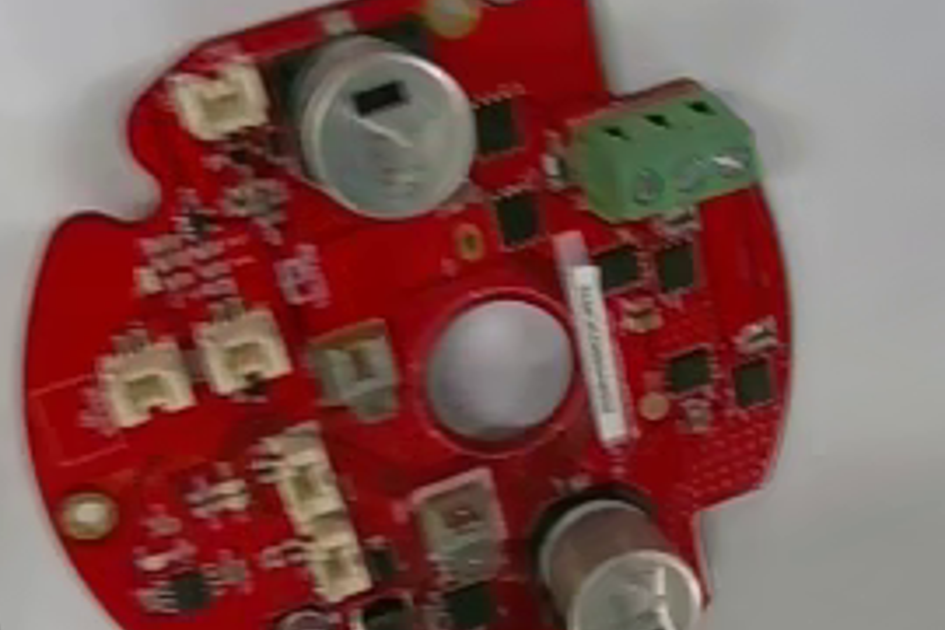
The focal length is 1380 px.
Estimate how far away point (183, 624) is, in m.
0.164
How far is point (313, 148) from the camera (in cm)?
13.1
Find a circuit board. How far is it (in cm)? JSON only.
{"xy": [243, 428], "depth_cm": 15.6}
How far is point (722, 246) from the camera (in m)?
0.164
